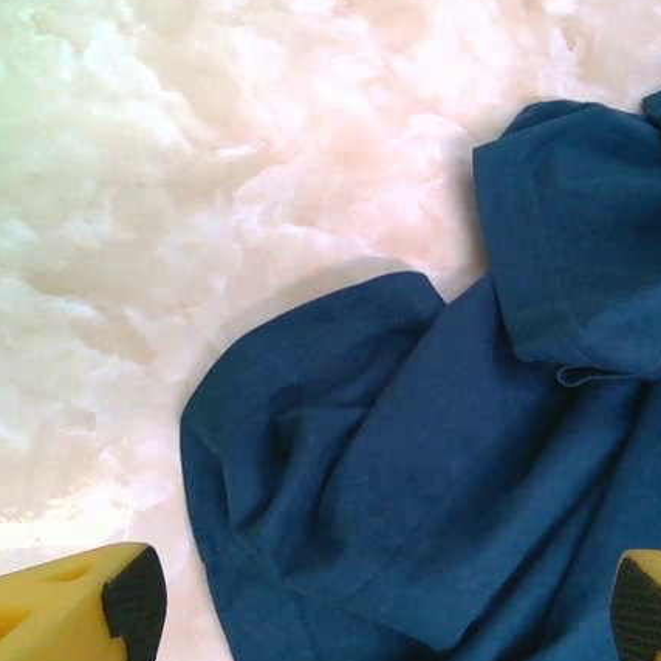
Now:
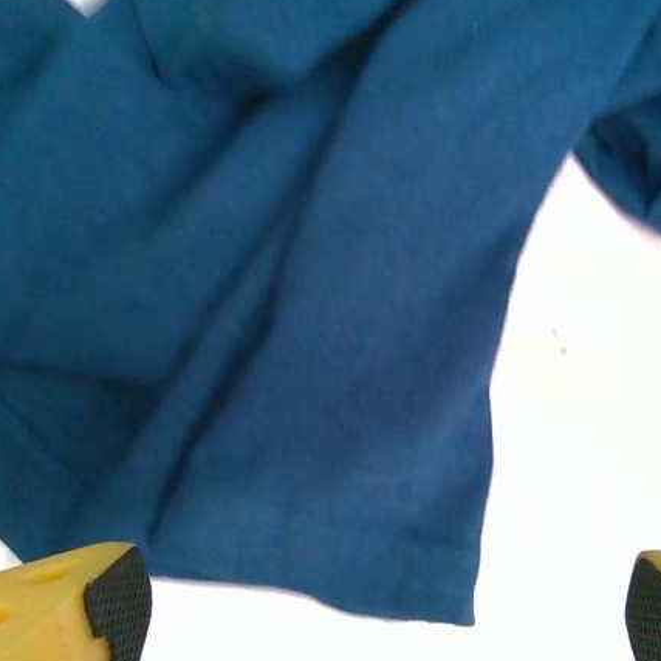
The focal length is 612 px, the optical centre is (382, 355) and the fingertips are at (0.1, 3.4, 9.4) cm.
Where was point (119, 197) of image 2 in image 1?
[448, 473]
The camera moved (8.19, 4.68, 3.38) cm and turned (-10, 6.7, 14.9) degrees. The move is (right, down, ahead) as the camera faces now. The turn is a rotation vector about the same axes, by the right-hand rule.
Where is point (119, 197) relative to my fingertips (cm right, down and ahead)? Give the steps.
In image 1: (448, 473)
Lens distortion: small
Corrected for the turn = (448, 473) rotated by (10, -6.7, -14.9) degrees = (390, 354)
Disparity in x = 390 - 119 = 271 px
Pixels from centre = 390 - 382 = 8 px
Depth = (focal length * move right - pixels from centre * move ahead) / disparity = (612 * 8.19 - 8 * 3.38) / 271 = (5012.28 - 27.04) / 271 = 4985.24 / 271 = 18.4 cm
Right of the camera = (x - centre x) * depth / focal length = (119 - 382) * 18.4 / 612 = -7.9 cm
Down from the camera = (y - centre y) * depth / focal length = (197 - 355) * 18.4 / 612 = -4.8 cm
Offset = (right, down, depth) - fingertips = (-7.9, -4.8, 18.4) - (0.1, 3.4, 9.4) = (-8.0, -8.2, 9.0) cm
Would the fingertips close on that exact spot? no
